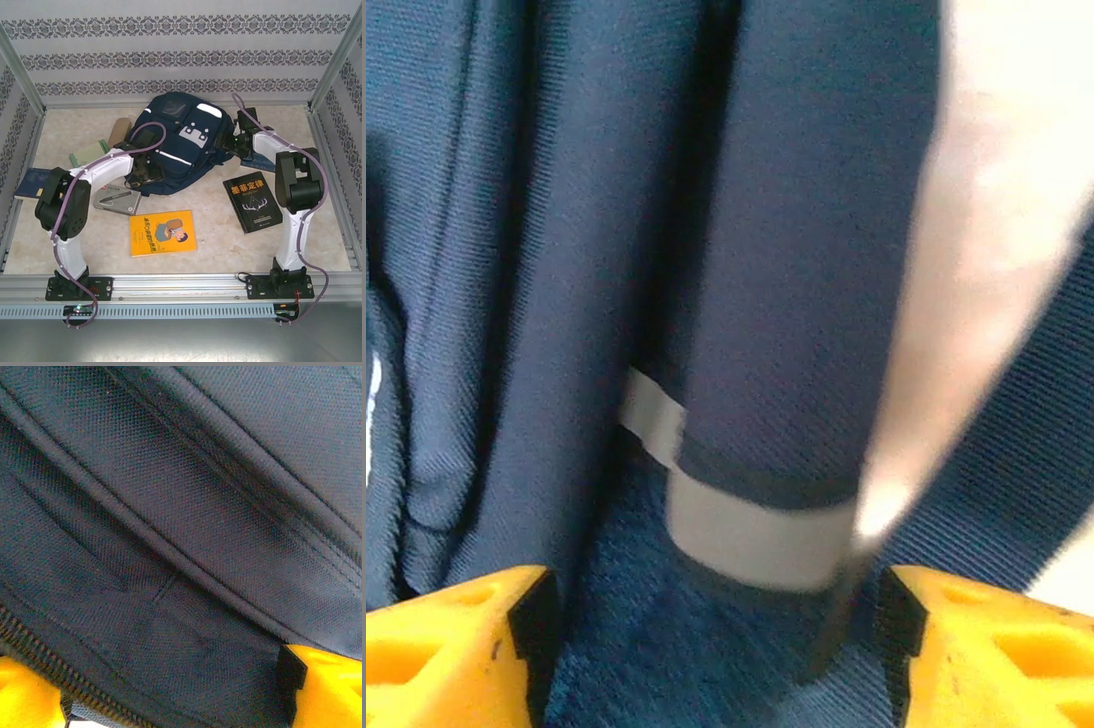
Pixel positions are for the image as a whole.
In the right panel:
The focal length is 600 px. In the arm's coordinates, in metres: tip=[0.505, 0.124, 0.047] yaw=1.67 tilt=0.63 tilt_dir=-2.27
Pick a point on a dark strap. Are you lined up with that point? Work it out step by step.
Dark strap: pixel (1079, 380)
Where the gripper would land, going straight down: (718, 596)
Error right in the picture ≈ 0.052 m
Error up in the picture ≈ 0.033 m
Picture right, in the arm's axes = (cos(yaw), sin(yaw)) = (cos(1.67), sin(1.67)) = (-0.099, 0.995)
Picture up, in the arm's axes = (-sin(yaw), cos(yaw)) = (-0.995, -0.099)
Move = error right × picture right + error up × picture up = 0.052 × (-0.099, 0.995) + 0.033 × (-0.995, -0.099) = (-0.038, 0.048) m
Target = tip + move = (0.505, 0.124) + (-0.038, 0.048) = (0.467, 0.172) m
Length of the move = √((-0.038)² + 0.048²) = 0.061 m
Lined up (within 0.02 m)? 0.061 ≥ 0.02, so no
